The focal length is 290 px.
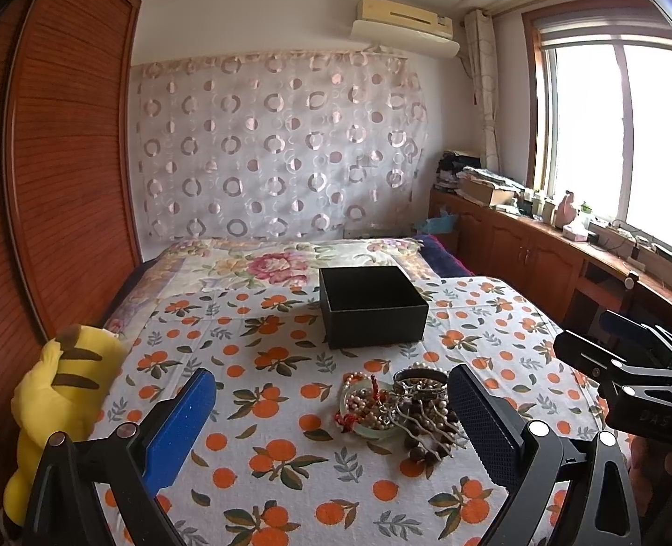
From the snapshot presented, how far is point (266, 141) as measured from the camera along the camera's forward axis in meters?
1.906

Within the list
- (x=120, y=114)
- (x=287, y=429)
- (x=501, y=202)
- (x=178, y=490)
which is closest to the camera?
(x=178, y=490)

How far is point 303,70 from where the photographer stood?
172.8cm

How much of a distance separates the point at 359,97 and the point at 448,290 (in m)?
1.939

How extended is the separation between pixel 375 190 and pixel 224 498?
7.339 feet

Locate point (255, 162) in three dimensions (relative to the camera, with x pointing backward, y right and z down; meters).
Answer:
(-1.948, -0.588, -0.816)

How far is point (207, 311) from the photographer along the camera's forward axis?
1.383ft

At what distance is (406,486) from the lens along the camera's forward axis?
0.606ft

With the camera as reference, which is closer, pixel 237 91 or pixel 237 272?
pixel 237 272

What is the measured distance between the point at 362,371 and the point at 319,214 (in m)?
1.989

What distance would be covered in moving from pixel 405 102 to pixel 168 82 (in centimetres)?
184.6

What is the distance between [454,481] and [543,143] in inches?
87.66

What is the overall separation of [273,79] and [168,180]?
1.086m

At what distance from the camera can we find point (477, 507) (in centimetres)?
15.5

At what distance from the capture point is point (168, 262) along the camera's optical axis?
1.162 meters

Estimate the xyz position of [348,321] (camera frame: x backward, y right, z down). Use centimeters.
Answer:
(-33.6, 1.5, 5.7)

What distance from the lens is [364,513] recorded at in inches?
6.41

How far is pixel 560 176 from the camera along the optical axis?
1.498 meters

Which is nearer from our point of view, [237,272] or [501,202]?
[237,272]

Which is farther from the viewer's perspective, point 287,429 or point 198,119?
point 198,119

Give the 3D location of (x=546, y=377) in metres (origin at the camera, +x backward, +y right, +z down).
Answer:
(-0.287, 0.281, 0.135)

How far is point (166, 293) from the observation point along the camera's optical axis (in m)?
0.883

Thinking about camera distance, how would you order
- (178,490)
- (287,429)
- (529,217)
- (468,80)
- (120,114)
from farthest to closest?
(468,80) > (529,217) > (120,114) > (287,429) > (178,490)
